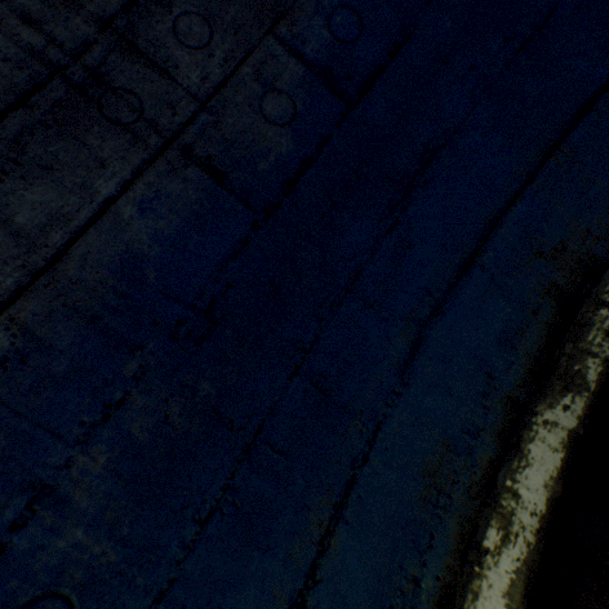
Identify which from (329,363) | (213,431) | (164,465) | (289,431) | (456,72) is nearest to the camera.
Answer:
(164,465)

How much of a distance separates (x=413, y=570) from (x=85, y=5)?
1.84 m

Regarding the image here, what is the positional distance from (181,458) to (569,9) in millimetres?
1852

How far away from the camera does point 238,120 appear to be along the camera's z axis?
1.26 meters

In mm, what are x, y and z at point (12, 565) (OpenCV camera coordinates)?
(-584, 523, 782)

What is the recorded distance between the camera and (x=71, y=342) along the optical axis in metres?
0.96

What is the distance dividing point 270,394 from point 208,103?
2.86 feet

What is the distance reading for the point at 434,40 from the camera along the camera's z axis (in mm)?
1410

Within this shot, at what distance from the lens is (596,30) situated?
1462 millimetres

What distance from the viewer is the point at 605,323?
1513mm

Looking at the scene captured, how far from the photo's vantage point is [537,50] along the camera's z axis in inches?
57.8

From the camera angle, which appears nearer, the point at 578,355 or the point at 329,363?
the point at 329,363

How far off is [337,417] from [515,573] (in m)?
0.70

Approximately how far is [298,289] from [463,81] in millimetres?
913

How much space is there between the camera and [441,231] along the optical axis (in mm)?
1424

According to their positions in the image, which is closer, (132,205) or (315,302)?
(132,205)

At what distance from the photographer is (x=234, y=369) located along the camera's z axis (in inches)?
43.8

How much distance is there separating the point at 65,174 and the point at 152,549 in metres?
0.94

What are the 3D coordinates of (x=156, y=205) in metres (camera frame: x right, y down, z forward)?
(-0.41, -0.27, 1.13)

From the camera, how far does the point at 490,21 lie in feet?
4.72

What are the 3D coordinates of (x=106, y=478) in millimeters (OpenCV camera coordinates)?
(-449, 394, 903)

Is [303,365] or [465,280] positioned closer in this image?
[303,365]

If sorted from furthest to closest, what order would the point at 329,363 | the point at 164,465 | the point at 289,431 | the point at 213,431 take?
the point at 329,363 > the point at 289,431 > the point at 213,431 > the point at 164,465
